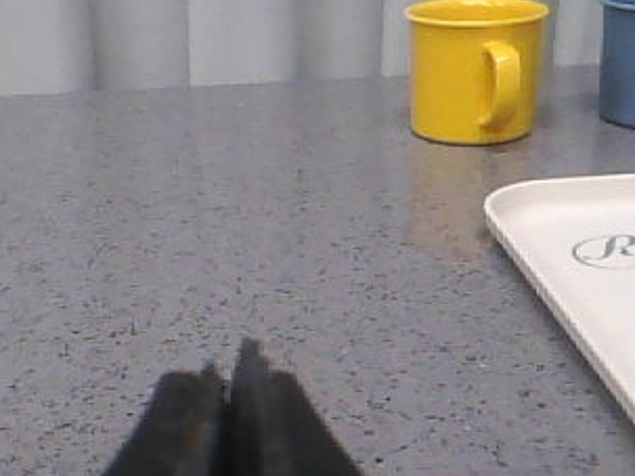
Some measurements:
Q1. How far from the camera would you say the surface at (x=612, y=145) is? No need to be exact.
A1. Around 55 centimeters.

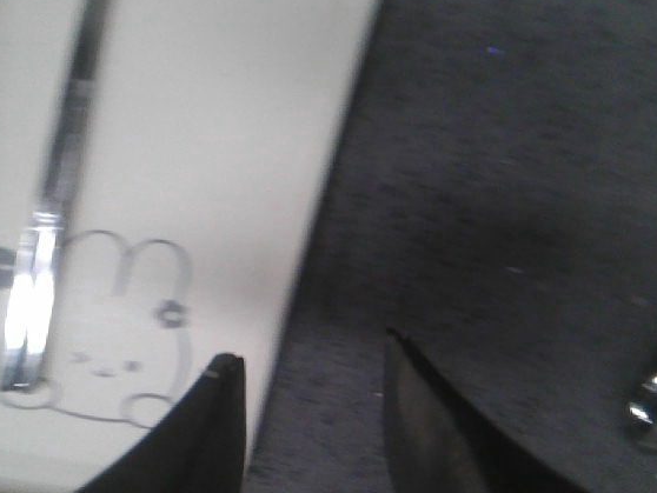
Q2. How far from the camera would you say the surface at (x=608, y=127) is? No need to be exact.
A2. Around 22 centimeters.

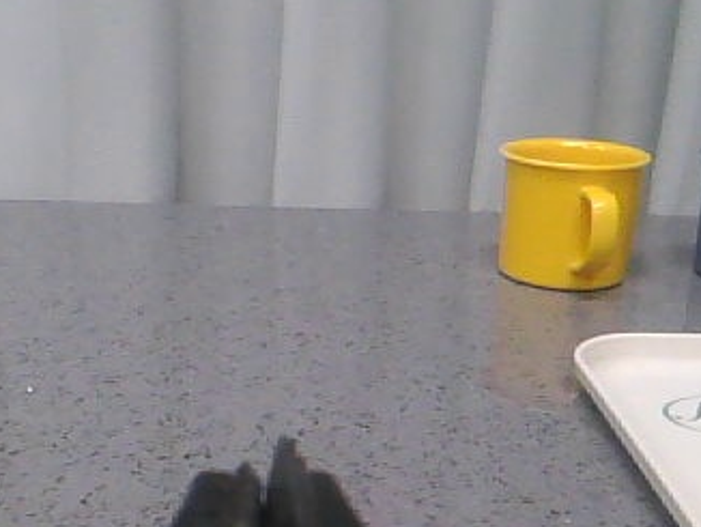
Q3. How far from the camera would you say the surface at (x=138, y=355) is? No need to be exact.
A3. Around 45 centimeters.

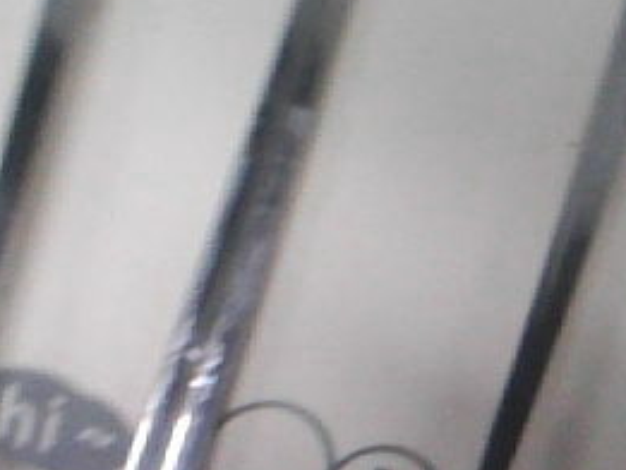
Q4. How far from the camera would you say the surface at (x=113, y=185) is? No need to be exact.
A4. Around 21 centimeters.

